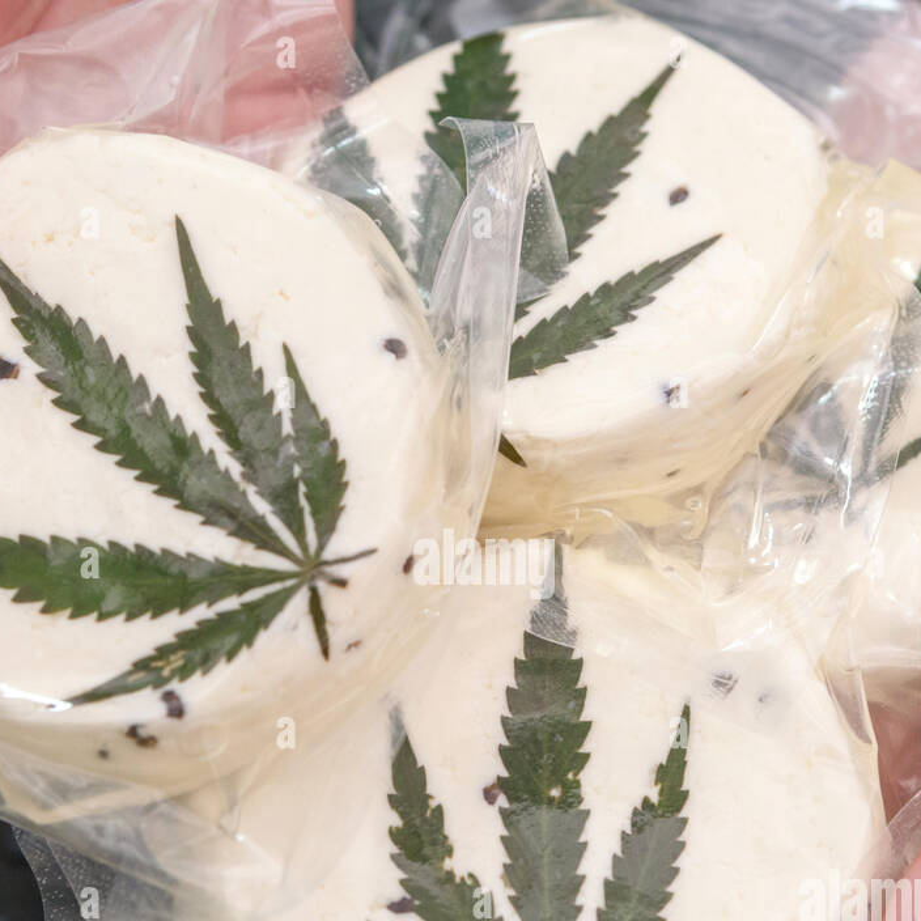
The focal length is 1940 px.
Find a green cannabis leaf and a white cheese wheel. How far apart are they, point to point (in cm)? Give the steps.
Green cannabis leaf: pixel (535, 883), depth: about 25.4 cm
White cheese wheel: pixel (88, 497), depth: about 25.2 cm
Offset across the image: about 7.7 cm
Depth offset = 25.4 - 25.2 = 0.2 cm
Total distance = sqrt(offset across the image^2 + depth offset^2) = sqrt(7.7^2 + 0.2^2) = 7.7 cm
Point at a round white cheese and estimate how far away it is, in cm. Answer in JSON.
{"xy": [720, 915], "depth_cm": 25.6}
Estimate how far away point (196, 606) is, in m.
0.248
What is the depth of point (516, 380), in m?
0.269
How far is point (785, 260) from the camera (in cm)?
27.8
